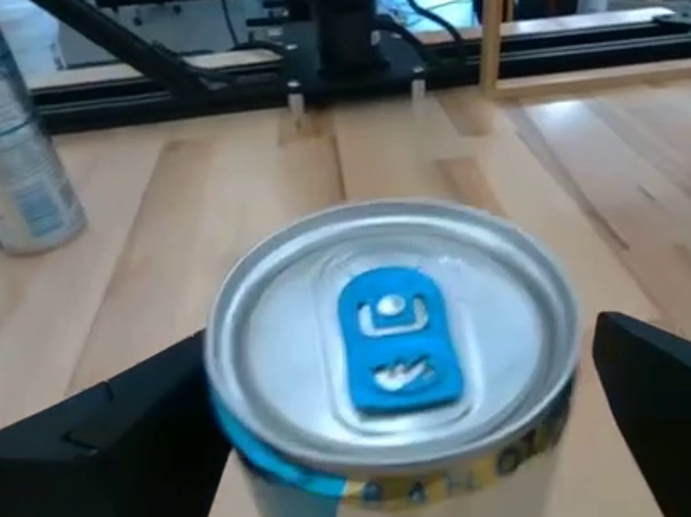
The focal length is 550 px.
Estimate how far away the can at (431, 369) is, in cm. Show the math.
Actual size ≈ 5.1 cm
Edge pixels: (206, 369), (575, 369)
Size in pixels = 575 - 206 = 369 px
Depth = focal length * actual size / size in pixels = 550 * 5.1 / 369 = 7.6 cm
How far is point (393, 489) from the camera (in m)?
0.065
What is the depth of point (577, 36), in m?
0.543
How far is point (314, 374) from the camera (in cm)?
7.6
